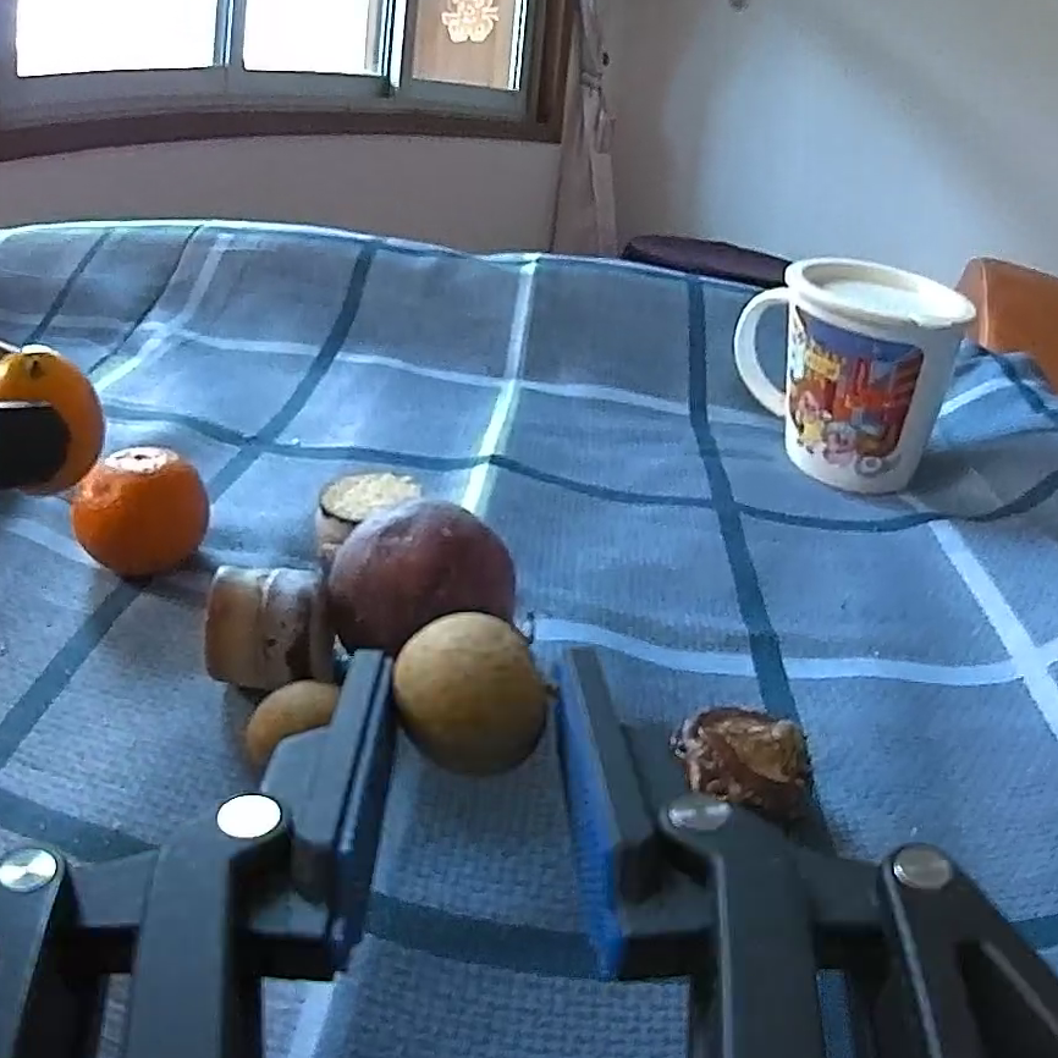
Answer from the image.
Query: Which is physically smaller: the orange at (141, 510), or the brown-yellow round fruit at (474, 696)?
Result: brown-yellow round fruit
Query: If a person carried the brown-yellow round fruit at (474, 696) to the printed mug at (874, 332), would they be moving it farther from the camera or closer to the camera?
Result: farther
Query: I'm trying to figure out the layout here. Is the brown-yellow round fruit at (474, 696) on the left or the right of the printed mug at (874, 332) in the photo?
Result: left
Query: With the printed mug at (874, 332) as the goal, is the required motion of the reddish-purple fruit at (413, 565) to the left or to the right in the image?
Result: right
